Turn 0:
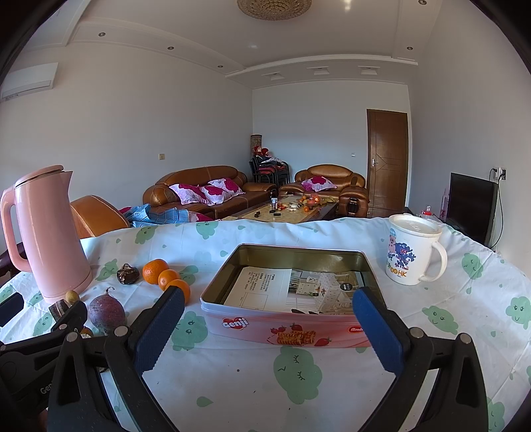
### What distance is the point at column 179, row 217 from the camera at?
The depth of the point at column 179, row 217 is 1.46 meters.

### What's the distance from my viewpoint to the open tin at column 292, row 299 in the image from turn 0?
The photo places the open tin at column 292, row 299 in the image from turn 0 at a depth of 0.26 meters.

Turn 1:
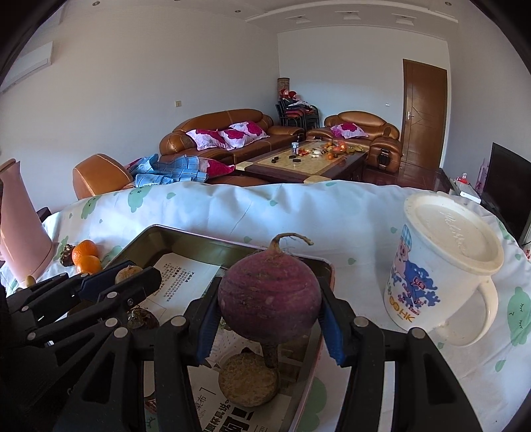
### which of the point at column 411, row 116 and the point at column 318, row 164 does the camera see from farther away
Between the point at column 411, row 116 and the point at column 318, row 164, the more distant from the lens is the point at column 411, row 116.

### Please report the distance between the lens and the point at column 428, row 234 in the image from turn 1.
Along the camera's viewing axis, the point at column 428, row 234 in the image from turn 1 is 0.10 meters out.

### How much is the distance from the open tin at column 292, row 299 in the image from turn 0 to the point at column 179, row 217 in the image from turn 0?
distance from the open tin at column 292, row 299 in the image from turn 0 to the point at column 179, row 217 in the image from turn 0 is roughly 1.40 meters

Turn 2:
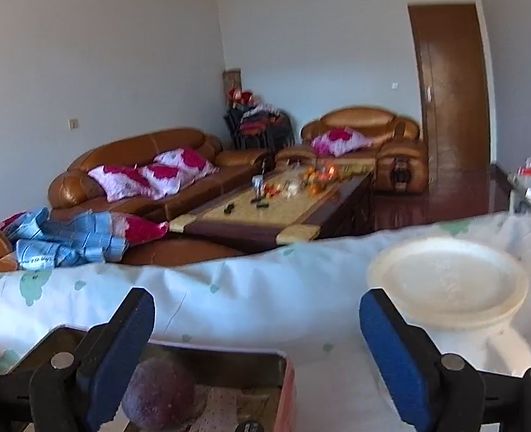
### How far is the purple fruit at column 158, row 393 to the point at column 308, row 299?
A straight line from the purple fruit at column 158, row 393 to the point at column 308, row 299 would be 0.14 meters long.

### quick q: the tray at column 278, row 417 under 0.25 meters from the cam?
Yes.

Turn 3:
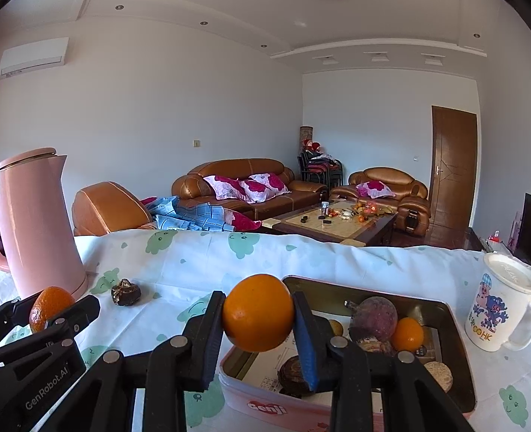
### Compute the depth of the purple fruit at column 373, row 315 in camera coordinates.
Looking through the camera, the purple fruit at column 373, row 315 is about 0.18 meters away.

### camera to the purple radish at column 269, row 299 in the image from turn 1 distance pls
From where the picture was taken, the purple radish at column 269, row 299 in the image from turn 1 is about 0.08 meters away.

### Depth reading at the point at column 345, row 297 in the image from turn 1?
The point at column 345, row 297 in the image from turn 1 appears at a camera distance of 0.18 meters.

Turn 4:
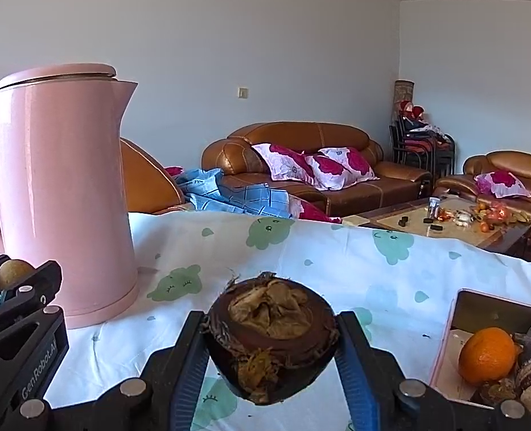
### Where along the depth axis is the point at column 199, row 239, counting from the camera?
The point at column 199, row 239 has a depth from the camera of 0.39 meters.

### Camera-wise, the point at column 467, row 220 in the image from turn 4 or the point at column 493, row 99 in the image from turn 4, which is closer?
Between the point at column 493, row 99 in the image from turn 4 and the point at column 467, row 220 in the image from turn 4, the nearer to the camera turns out to be the point at column 467, row 220 in the image from turn 4.

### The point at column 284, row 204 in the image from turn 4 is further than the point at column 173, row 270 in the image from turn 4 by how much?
The front-to-back separation from the point at column 173, row 270 in the image from turn 4 back to the point at column 284, row 204 in the image from turn 4 is 1.20 meters.

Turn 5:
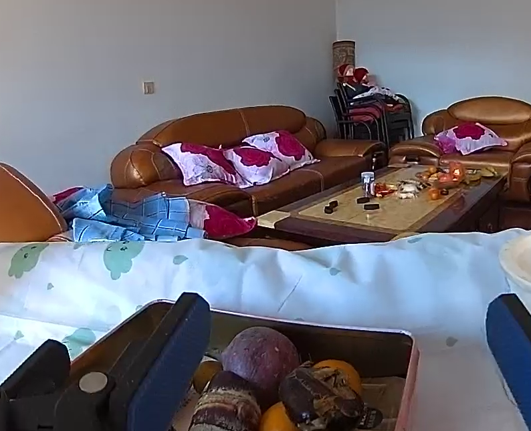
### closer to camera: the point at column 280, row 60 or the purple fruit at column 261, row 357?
Out of the point at column 280, row 60 and the purple fruit at column 261, row 357, closest to the camera is the purple fruit at column 261, row 357.

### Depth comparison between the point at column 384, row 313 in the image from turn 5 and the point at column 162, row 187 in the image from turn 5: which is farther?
Of the point at column 384, row 313 in the image from turn 5 and the point at column 162, row 187 in the image from turn 5, the more distant from the viewpoint is the point at column 162, row 187 in the image from turn 5.

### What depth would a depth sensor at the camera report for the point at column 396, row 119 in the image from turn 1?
The point at column 396, row 119 in the image from turn 1 appears at a camera distance of 2.82 meters.

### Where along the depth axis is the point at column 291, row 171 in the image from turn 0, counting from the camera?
From where the picture was taken, the point at column 291, row 171 in the image from turn 0 is about 4.37 meters away.

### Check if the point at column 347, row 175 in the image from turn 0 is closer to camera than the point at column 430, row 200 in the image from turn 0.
No.

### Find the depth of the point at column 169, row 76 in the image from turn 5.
The distance between the lens and the point at column 169, row 76 in the image from turn 5 is 2.99 meters.

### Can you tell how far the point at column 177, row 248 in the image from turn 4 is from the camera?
The point at column 177, row 248 in the image from turn 4 is at a depth of 0.38 meters.

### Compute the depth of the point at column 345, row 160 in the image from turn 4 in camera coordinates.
Along the camera's viewing axis, the point at column 345, row 160 in the image from turn 4 is 2.96 meters out.

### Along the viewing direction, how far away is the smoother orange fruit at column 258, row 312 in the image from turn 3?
In camera coordinates, the smoother orange fruit at column 258, row 312 in the image from turn 3 has a depth of 0.10 meters.

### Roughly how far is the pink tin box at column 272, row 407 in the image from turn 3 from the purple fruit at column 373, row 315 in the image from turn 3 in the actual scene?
The estimated distance from the purple fruit at column 373, row 315 in the image from turn 3 to the pink tin box at column 272, row 407 in the image from turn 3 is 0.12 meters.

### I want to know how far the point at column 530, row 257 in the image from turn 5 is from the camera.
The estimated depth of the point at column 530, row 257 in the image from turn 5 from the camera is 0.20 meters.

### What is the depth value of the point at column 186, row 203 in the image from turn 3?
As far as I can tell, the point at column 186, row 203 in the image from turn 3 is 2.22 meters from the camera.

